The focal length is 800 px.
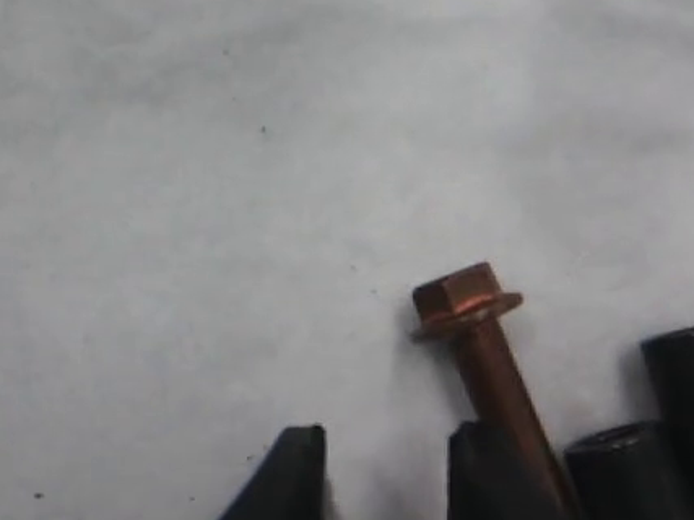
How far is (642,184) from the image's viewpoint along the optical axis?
0.475 feet

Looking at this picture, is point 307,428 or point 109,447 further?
point 109,447

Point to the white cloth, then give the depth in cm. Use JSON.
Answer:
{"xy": [103, 129], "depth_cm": 14.5}

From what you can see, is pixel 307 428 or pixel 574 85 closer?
pixel 307 428

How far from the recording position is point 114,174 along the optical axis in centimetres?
14.4

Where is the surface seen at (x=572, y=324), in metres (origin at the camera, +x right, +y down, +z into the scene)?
(0.041, 0.012, 0.142)

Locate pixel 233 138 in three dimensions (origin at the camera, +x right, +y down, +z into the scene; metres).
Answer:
(-0.020, -0.022, 0.145)

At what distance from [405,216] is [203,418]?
50 mm

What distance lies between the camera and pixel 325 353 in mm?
141

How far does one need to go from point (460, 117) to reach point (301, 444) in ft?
0.227

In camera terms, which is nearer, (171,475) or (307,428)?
(307,428)

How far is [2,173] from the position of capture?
0.473 ft

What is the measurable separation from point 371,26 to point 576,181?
48mm

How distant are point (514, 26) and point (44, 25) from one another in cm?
8.6

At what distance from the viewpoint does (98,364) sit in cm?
14.0

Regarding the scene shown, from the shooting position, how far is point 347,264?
0.468ft

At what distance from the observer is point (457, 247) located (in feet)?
0.470

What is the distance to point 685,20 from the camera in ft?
0.488
